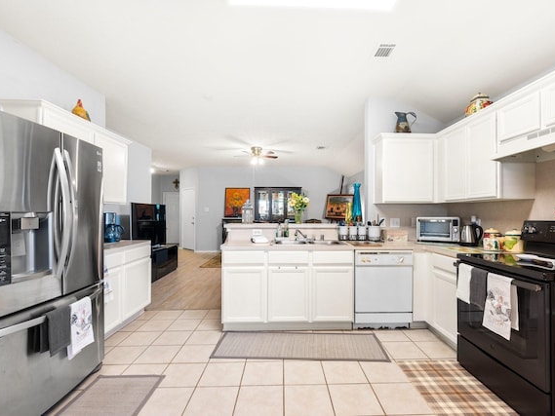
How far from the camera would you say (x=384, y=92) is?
3163mm

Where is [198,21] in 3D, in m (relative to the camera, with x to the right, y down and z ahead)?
(-0.62, -1.46, 2.16)

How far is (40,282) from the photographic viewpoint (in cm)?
156

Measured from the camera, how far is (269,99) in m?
3.50

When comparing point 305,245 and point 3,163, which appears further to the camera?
point 305,245

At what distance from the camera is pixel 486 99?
2.43m

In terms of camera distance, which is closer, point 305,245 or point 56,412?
point 56,412

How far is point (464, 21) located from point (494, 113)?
2.46 feet

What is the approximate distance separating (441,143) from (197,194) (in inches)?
266

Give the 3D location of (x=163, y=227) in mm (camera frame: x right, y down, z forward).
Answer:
(-2242, 385, 5467)

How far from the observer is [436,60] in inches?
98.9

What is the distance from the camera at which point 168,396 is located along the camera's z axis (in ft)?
5.85

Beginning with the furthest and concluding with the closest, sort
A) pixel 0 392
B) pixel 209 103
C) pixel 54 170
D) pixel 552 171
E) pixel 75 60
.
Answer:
pixel 209 103 → pixel 75 60 → pixel 552 171 → pixel 54 170 → pixel 0 392

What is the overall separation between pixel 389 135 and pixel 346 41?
3.60 feet

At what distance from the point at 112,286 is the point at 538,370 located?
10.2ft

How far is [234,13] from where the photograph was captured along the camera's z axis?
6.82 ft

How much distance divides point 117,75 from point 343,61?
2.32m

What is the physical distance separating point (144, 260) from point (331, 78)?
9.42ft

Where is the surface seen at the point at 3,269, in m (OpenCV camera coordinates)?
(-1.34, 0.30, 1.39)

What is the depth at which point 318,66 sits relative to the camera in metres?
2.74

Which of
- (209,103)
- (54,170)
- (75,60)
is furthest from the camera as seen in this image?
(209,103)

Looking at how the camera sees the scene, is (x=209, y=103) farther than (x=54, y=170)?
Yes

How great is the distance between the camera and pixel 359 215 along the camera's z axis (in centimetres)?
332
